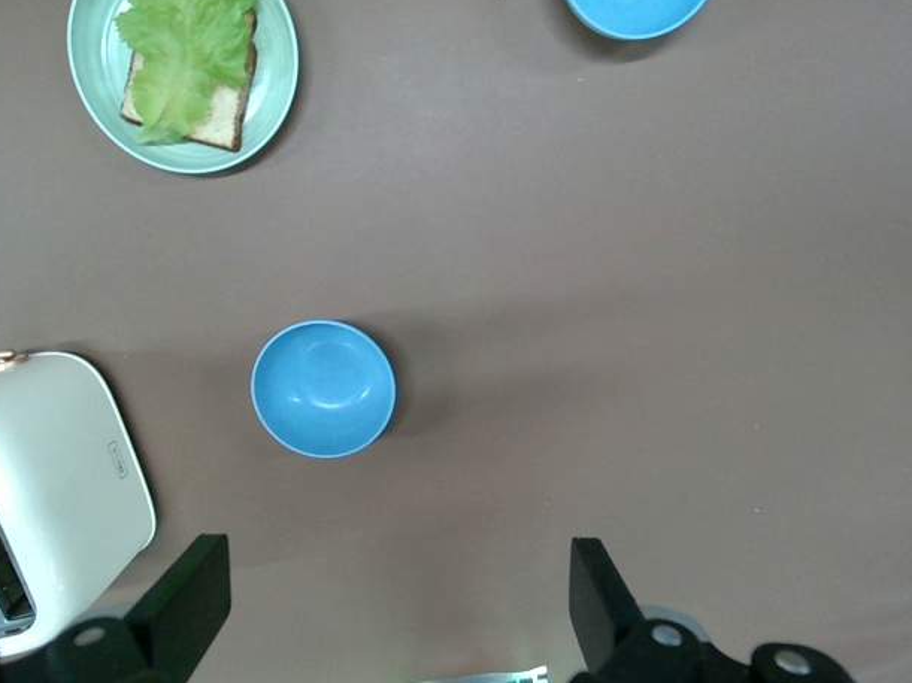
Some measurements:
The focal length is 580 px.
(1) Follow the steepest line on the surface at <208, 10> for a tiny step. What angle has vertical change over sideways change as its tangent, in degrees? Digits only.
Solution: 5
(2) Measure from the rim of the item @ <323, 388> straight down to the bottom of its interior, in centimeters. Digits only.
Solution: 3.6
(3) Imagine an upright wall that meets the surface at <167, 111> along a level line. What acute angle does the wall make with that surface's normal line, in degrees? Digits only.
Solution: 21
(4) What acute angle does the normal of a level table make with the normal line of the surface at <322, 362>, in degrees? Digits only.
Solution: 9
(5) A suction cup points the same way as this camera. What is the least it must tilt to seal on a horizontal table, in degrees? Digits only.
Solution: 14
